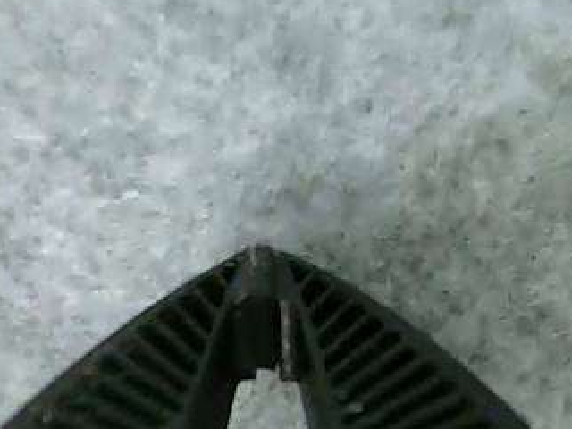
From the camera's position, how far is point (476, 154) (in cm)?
11.3

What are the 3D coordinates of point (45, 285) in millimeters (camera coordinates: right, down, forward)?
(-34, 10, 119)

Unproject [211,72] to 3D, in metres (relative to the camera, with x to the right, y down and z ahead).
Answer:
(-0.010, -0.019, 0.106)

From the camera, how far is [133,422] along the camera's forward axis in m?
0.092

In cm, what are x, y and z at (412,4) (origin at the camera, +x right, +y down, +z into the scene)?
(1.6, -2.7, 10.3)

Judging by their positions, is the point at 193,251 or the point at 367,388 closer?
the point at 367,388

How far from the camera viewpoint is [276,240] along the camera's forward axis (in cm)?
11.7

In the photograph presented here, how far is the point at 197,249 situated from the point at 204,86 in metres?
0.024

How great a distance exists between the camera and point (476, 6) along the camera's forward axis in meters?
0.104

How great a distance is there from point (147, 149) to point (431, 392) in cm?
4.9

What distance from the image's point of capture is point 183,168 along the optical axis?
112mm

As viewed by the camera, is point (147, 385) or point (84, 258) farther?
point (84, 258)

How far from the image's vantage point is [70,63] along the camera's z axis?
0.347ft

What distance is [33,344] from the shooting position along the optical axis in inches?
4.85

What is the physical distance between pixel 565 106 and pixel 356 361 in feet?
0.149

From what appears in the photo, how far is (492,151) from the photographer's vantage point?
11.2cm

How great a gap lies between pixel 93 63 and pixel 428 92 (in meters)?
0.045

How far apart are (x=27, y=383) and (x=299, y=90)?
0.061 m

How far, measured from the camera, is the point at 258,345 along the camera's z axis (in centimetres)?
10.9

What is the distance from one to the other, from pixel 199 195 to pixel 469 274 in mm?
41
